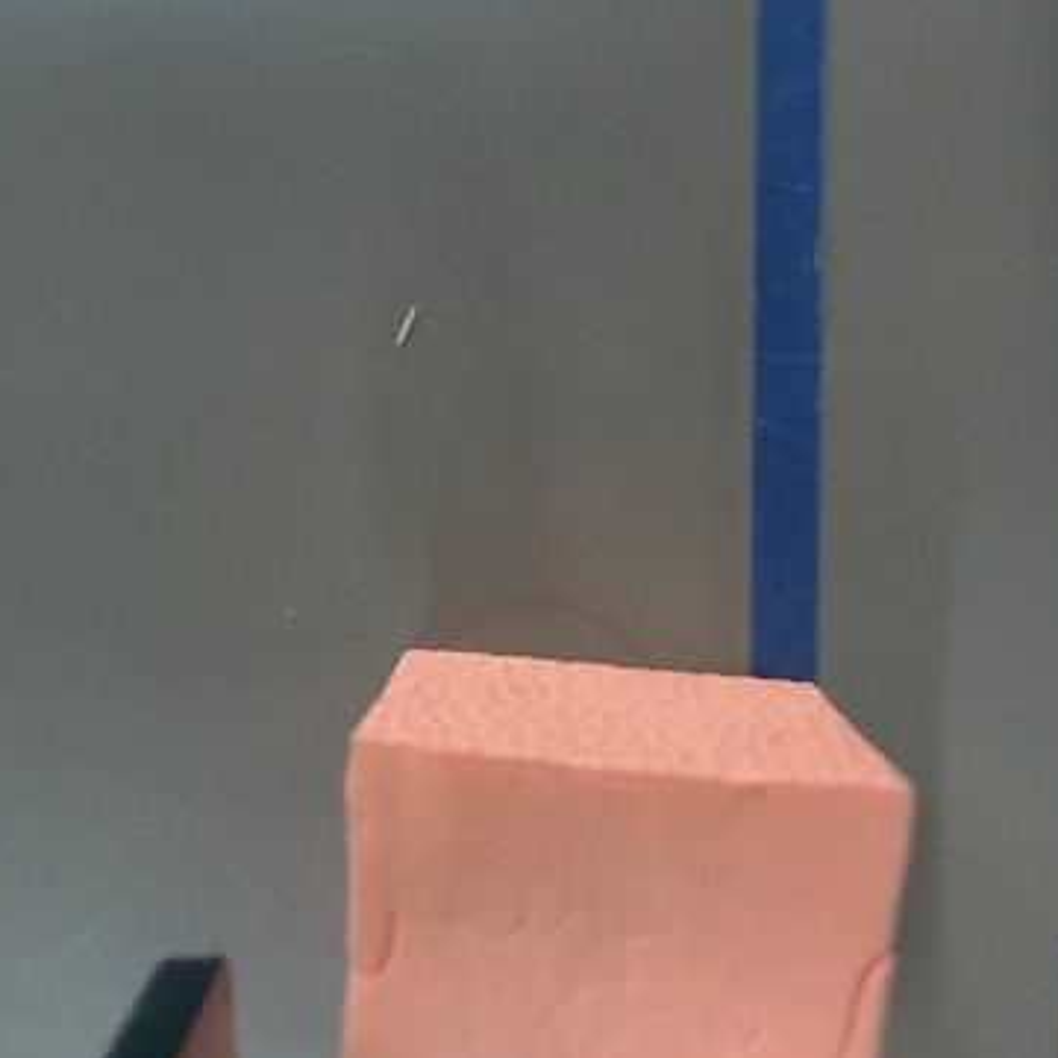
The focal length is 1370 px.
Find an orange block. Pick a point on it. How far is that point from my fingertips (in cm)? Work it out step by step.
Where the fingertips would meet: at (639, 984), depth ≈ 16.0 cm
Orange block: at (627, 877), depth ≈ 14.3 cm
Forward = object depth − fingertip depth = 14.3 − 16.0 = -1.7 cm
Right of the fingertips ≈ -0.3 cm
Down from the fingertips ≈ -1.8 cm
Total distance = √(forward² + right² + down²) = √((-1.7)² + (-0.3)² + (-1.8)²) = 2.5 cm
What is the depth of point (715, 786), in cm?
14.3
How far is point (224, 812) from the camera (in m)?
0.20
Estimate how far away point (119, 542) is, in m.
0.20
